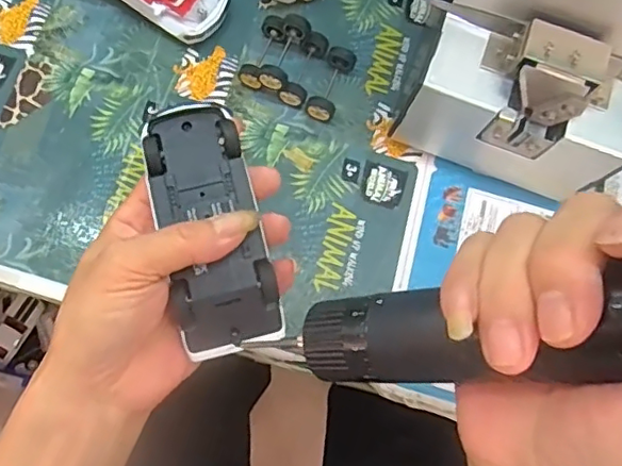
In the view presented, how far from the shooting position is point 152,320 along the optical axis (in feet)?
0.920

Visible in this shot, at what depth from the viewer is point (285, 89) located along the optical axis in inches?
15.84

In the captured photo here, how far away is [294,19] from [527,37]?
0.152m

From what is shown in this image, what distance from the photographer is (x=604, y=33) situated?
344 mm

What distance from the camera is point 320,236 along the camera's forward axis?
395mm

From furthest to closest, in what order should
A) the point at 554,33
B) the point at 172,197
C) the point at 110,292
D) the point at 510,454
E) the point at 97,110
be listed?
the point at 97,110
the point at 554,33
the point at 172,197
the point at 110,292
the point at 510,454

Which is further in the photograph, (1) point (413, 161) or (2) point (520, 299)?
(1) point (413, 161)

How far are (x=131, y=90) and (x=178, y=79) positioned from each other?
0.110ft

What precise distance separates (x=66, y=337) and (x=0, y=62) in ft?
0.765

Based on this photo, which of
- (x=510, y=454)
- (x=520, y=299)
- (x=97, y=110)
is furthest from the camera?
(x=97, y=110)

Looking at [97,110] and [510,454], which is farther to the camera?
[97,110]

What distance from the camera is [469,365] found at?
0.737ft

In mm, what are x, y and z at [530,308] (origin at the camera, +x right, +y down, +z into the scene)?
(67, 23, 193)

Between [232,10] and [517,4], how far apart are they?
0.194m

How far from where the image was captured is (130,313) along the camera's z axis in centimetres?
26.8

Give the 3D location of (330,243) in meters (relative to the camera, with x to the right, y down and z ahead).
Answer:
(0.012, 0.006, 0.395)

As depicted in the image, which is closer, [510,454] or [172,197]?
[510,454]

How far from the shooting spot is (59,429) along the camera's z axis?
27.6 centimetres

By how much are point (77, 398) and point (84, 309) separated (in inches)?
1.65

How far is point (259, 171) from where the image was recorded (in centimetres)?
31.7

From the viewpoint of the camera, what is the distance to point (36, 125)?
38.8 cm

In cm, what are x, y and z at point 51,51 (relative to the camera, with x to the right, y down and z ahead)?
(-18.3, -12.8, 40.3)

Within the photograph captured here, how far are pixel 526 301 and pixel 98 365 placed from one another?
0.184m
